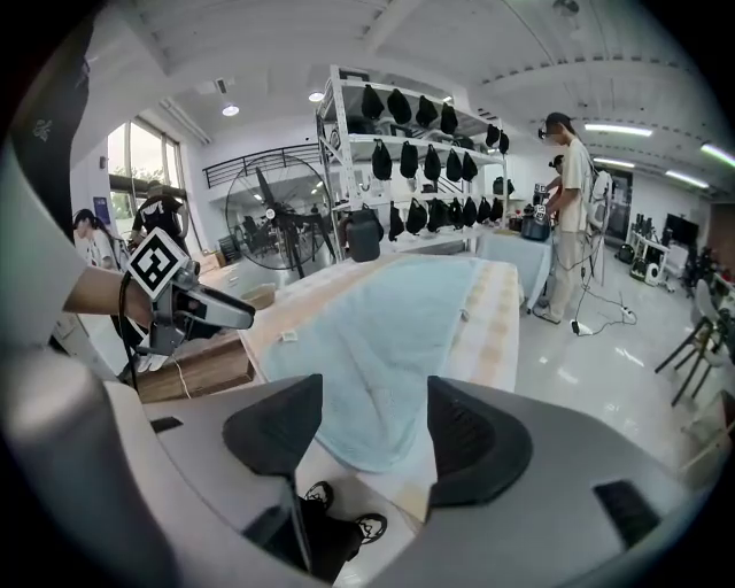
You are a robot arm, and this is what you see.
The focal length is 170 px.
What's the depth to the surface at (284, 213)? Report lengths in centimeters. 104.3 cm.
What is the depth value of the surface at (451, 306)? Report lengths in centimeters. 35.8 cm.
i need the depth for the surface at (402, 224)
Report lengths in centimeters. 115.7 cm.
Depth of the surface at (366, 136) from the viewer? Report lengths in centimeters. 89.2 cm.
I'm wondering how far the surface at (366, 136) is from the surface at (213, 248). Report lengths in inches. 236.9 in.
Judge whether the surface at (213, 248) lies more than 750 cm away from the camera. Nope.
